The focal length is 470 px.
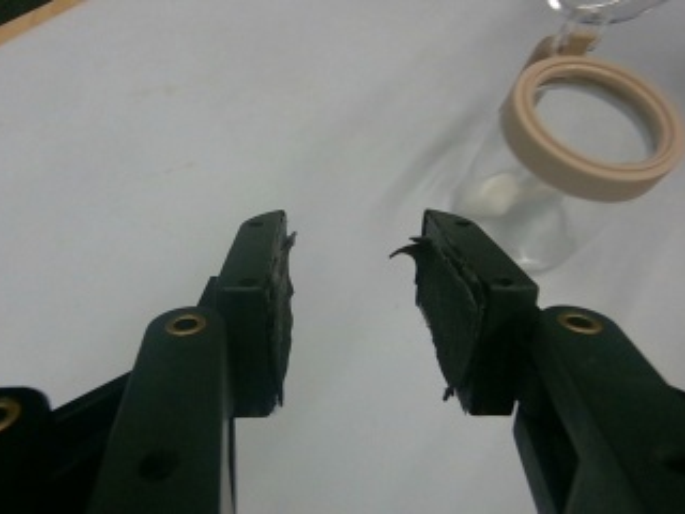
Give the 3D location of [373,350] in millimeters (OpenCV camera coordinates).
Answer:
(16, 49, 247)

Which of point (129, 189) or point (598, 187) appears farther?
point (129, 189)

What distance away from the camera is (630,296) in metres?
0.283

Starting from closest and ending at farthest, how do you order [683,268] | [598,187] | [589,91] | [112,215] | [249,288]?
1. [249,288]
2. [598,187]
3. [589,91]
4. [112,215]
5. [683,268]

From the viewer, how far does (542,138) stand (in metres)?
0.208

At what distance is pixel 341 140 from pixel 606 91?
0.507 feet

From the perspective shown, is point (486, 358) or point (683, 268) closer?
point (486, 358)

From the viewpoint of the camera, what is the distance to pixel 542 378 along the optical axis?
7.3cm

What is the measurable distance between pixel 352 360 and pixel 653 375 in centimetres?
18.6

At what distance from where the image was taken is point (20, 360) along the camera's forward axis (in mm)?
221

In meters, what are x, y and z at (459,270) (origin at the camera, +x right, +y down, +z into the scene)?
(0.022, 0.003, 0.090)

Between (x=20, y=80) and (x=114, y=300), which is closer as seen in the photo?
(x=114, y=300)

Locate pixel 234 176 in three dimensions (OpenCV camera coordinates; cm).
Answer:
(-6.8, -5.1, 29.0)

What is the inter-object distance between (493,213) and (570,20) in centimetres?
10.2

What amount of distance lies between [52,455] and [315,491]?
17.3cm

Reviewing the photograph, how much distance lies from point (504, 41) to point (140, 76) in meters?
0.292

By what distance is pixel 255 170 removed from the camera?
29.5cm

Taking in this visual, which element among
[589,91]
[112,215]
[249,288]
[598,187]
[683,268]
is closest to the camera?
[249,288]

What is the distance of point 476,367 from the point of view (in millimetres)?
83

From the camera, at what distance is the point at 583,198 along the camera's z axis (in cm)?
21.3

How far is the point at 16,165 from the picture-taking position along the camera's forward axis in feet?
0.903

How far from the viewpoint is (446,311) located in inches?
3.75

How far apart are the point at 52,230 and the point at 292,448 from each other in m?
0.181
